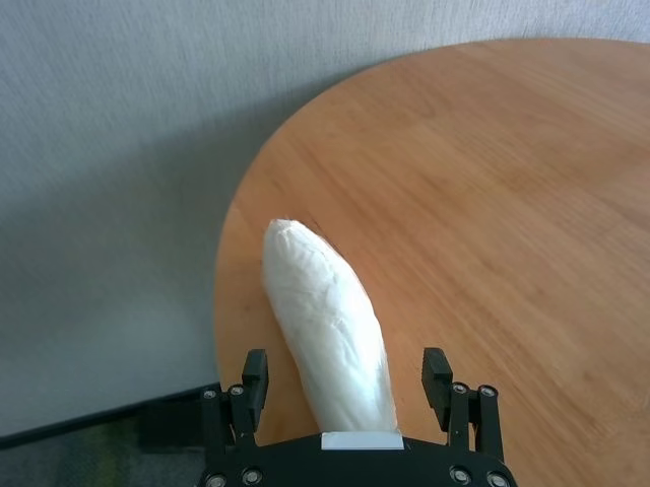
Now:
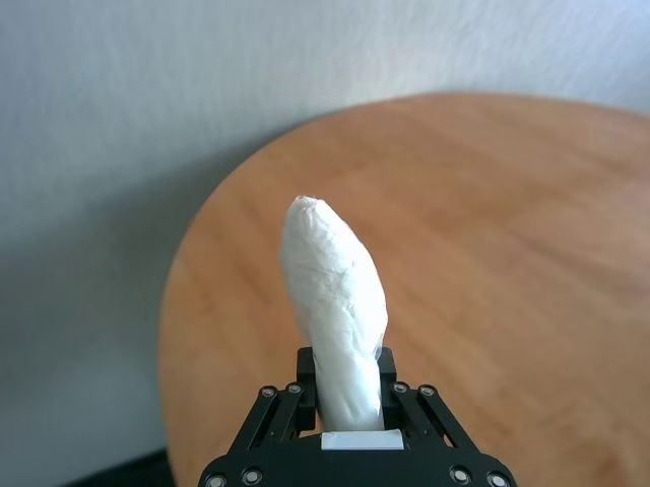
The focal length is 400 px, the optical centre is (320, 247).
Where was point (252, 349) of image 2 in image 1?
hidden
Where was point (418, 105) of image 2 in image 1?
[498, 50]
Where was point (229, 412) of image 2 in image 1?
[285, 368]
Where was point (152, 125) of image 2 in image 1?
[209, 64]
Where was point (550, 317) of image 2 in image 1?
[649, 297]
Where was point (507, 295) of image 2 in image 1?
[596, 269]
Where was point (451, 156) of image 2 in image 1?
[534, 110]
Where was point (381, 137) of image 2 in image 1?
[454, 85]
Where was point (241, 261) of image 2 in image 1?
[299, 212]
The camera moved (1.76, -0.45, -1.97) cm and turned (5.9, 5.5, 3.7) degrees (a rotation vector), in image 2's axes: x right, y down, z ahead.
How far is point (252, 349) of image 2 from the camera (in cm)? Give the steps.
In image 1: hidden, so can't triangulate
Depth by eye ≈ 24.9 cm
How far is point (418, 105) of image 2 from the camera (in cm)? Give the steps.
In image 1: (498, 50)
Lens distortion: small
Without the rotation = (498, 50) rotated by (-5.9, -5.5, -3.7) degrees = (437, 96)
Shift in x = 437 - 418 = 19 px
Pixels from centre = 437 - 320 = 117 px
Depth = (focal length * move right - pixels from centre * move ahead) / shift = (400 * 1.76 - 117 * (-1.97)) / 19 = (704 - (-230.49)) / 19 = 934.49 / 19 = 49.2 cm
